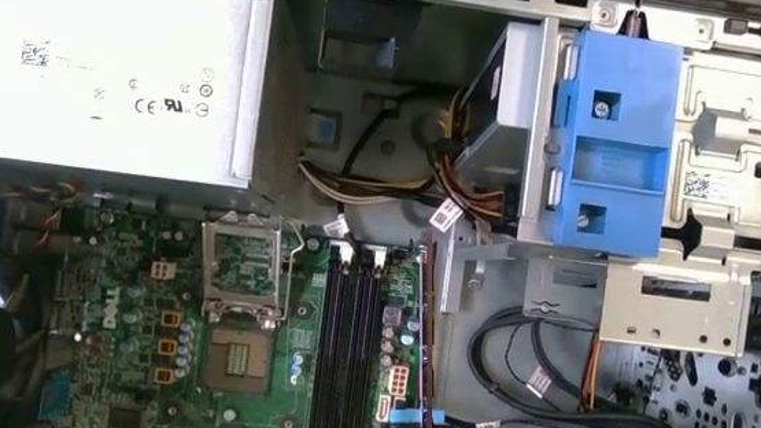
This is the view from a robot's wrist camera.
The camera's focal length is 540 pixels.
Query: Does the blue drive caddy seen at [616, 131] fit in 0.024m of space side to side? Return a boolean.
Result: false
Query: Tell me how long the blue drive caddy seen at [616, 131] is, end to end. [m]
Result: 0.080m
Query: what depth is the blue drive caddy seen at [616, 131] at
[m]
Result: 0.203m
